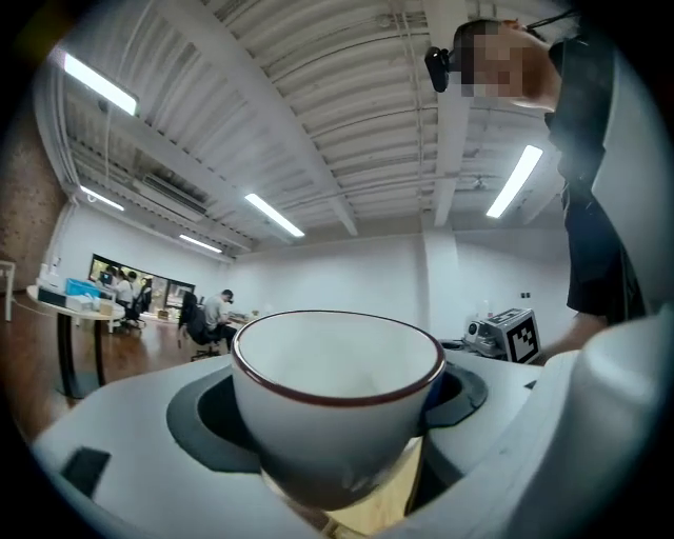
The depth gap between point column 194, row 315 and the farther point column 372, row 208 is 1.08 meters.
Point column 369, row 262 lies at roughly 2.99 meters from the camera.
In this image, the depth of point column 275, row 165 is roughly 1.95 meters.
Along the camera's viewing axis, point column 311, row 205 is 2.83 meters out.
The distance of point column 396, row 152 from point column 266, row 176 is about 1.86 meters.
